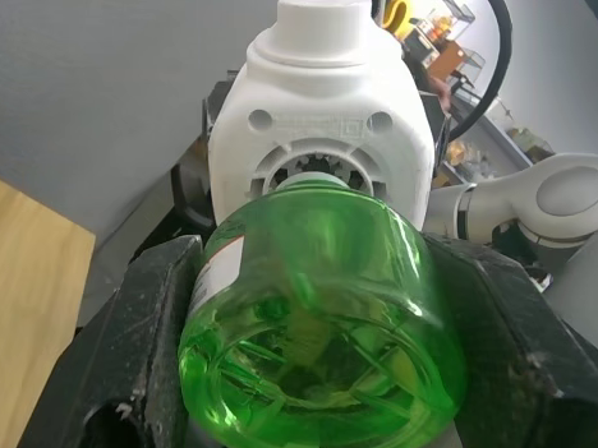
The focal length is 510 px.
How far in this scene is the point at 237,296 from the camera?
70 mm

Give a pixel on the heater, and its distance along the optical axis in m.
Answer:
(321, 142), 0.113 m

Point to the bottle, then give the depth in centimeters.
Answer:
(321,335), 7.3 centimeters

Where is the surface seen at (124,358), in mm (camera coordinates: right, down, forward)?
(-21, 16, 61)

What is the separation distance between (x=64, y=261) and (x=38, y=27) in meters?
0.35

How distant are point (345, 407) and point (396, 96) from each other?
6.5 cm

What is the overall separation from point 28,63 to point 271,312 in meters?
0.79

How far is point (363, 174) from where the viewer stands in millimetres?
116

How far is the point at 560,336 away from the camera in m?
0.07

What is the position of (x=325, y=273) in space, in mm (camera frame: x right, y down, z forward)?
(4, 7, 72)

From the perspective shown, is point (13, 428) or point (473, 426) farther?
point (13, 428)

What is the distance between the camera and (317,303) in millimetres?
70

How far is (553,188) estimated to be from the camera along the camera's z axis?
0.985 feet

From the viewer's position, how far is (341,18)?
0.10m

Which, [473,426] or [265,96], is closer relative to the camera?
[473,426]

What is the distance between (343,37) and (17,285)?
0.47m

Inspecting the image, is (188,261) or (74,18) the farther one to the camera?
(74,18)

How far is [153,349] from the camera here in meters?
0.06

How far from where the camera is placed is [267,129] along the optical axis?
11.1cm
